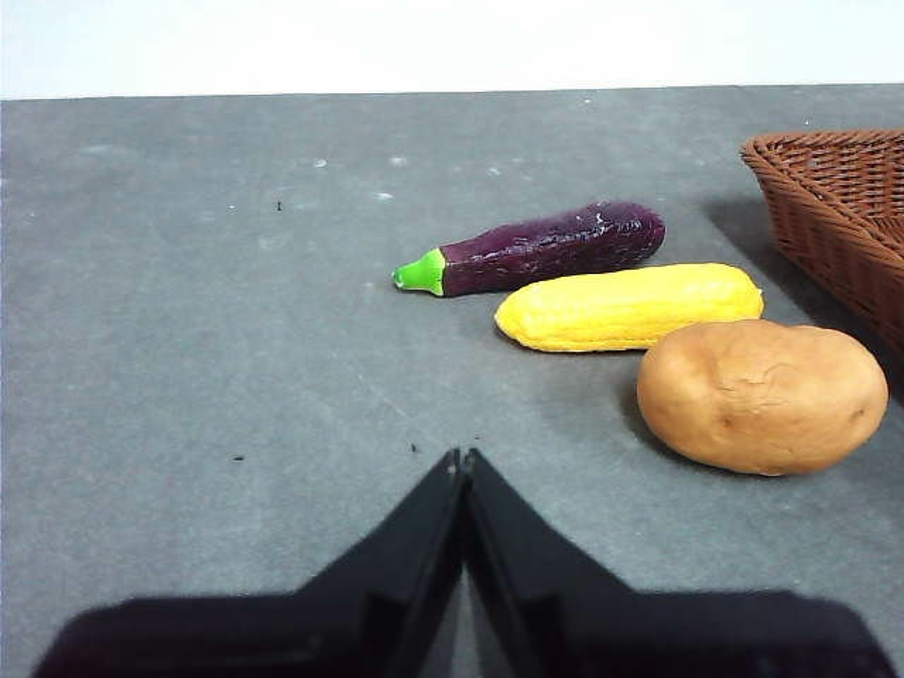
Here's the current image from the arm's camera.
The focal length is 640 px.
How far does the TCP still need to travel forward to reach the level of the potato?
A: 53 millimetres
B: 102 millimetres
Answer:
B: 102 millimetres
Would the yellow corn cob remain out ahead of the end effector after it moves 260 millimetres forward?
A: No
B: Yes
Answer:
A: No
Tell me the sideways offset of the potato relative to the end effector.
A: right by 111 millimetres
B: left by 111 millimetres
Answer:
A: right by 111 millimetres
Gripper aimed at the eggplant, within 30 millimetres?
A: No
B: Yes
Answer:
A: No
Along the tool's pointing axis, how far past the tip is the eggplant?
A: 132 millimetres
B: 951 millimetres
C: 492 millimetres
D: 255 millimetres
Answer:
D: 255 millimetres
